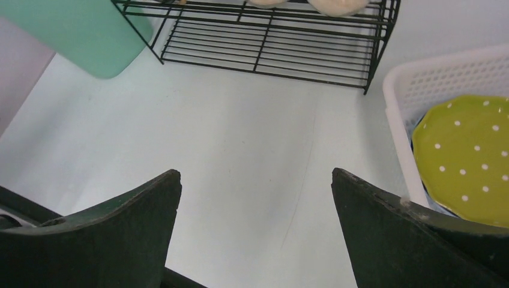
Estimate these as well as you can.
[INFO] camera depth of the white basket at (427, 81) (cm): 37
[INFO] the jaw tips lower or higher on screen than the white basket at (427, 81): lower
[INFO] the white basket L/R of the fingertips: right
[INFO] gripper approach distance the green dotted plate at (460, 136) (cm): 17
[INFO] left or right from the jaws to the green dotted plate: right
